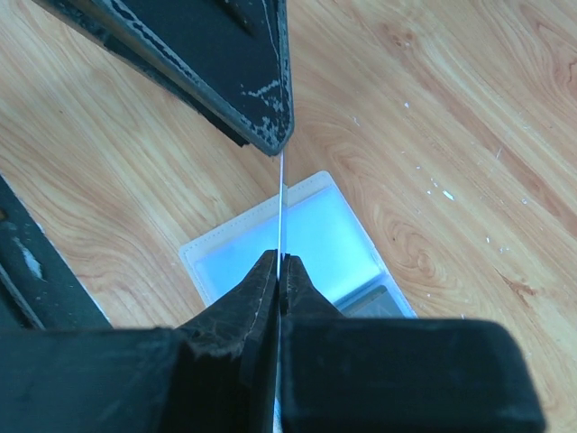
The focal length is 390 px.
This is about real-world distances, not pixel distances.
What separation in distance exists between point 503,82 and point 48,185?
0.32 metres

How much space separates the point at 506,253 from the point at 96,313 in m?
0.25

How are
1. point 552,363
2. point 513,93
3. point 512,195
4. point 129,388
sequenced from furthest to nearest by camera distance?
point 513,93 → point 512,195 → point 552,363 → point 129,388

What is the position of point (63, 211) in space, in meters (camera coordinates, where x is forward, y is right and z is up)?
(0.233, -0.135, 0.003)

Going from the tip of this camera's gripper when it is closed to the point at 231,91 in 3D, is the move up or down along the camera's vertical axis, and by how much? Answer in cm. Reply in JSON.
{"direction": "up", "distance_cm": 5.1}

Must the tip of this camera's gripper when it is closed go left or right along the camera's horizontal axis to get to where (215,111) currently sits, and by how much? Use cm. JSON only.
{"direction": "left", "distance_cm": 1.7}

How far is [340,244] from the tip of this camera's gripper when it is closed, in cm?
8.7

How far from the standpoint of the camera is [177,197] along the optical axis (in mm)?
240

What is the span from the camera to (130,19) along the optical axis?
0.08 m

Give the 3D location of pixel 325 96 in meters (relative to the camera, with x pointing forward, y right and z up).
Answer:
(0.266, 0.025, 0.083)

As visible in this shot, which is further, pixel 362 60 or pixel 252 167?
pixel 362 60

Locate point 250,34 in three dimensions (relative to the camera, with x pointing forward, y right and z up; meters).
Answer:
(0.105, -0.010, 0.050)

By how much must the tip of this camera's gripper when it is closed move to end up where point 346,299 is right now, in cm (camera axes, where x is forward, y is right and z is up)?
(7.6, 3.7, -3.1)

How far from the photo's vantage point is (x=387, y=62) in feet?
0.91

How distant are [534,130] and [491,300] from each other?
0.13 m

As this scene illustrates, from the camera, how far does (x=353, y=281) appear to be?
22.6 cm

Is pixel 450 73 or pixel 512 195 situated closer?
pixel 512 195

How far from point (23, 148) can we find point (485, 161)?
0.987 feet

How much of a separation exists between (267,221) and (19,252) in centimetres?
15.3

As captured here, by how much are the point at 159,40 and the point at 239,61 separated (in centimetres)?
2.4

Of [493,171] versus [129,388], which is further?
[493,171]

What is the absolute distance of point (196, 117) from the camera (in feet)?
0.84

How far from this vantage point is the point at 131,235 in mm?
232

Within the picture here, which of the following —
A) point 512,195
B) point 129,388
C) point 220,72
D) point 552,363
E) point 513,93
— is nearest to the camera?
point 129,388

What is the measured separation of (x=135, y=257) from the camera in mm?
229

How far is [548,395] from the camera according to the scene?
225 mm

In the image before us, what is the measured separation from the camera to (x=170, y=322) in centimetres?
22.1
